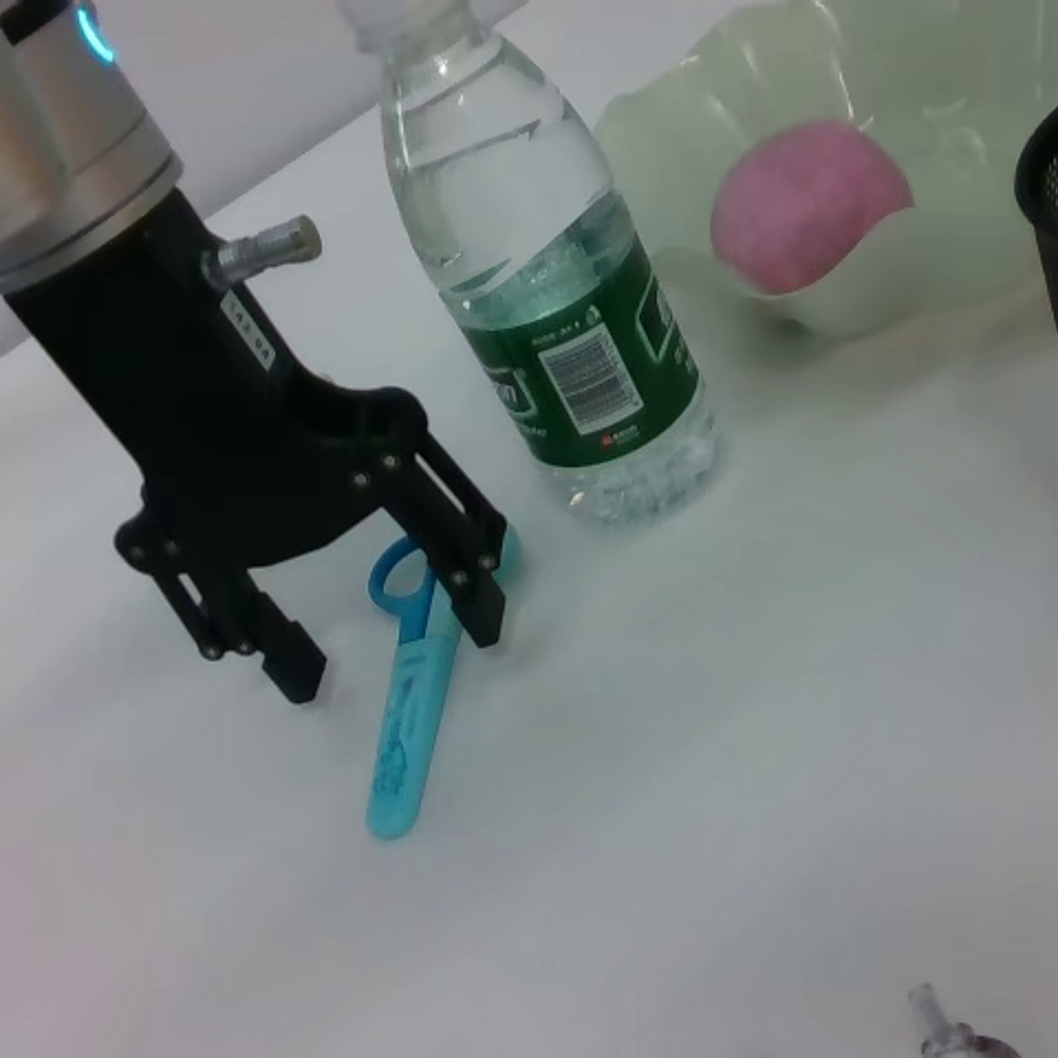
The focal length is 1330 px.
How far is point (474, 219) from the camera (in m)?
0.355
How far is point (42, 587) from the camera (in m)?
0.545
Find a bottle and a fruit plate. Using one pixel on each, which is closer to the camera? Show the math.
Bottle: at (527, 247), depth ≈ 35.8 cm
Fruit plate: at (948, 82), depth ≈ 51.9 cm
Compare the depths: 35.8 < 51.9
Answer: bottle
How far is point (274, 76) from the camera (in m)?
0.798
